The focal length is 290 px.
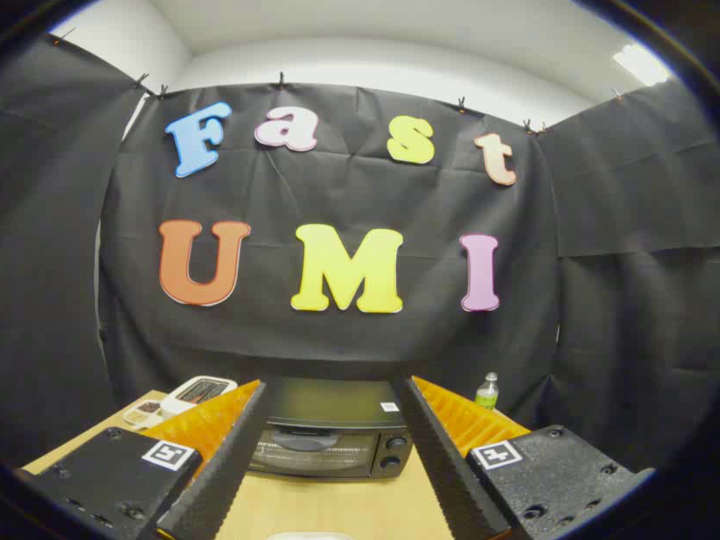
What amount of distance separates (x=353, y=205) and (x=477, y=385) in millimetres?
839

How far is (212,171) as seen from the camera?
2.833 feet

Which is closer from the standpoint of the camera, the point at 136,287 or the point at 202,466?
the point at 202,466

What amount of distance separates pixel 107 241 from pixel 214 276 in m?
0.471

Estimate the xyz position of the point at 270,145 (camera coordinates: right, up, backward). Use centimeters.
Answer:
(-31.9, 52.9, -92.1)

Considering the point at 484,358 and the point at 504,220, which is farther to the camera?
the point at 504,220

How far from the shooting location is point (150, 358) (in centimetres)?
70.4

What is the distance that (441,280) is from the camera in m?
0.905

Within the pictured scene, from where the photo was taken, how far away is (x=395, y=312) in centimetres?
86.2

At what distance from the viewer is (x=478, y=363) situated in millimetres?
876

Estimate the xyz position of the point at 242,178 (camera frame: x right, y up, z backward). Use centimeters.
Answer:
(-39.8, 36.6, -87.9)

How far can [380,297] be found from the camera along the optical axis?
2.852 feet

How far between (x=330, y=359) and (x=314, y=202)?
1.894 feet

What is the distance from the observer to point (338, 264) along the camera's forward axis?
2.891ft

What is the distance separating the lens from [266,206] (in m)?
0.881

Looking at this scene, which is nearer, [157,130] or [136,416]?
[136,416]

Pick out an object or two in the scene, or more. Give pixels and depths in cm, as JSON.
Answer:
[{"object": "closed toaster oven", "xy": [331, 431], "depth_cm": 38.2}]

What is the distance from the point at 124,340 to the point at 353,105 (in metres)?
1.364
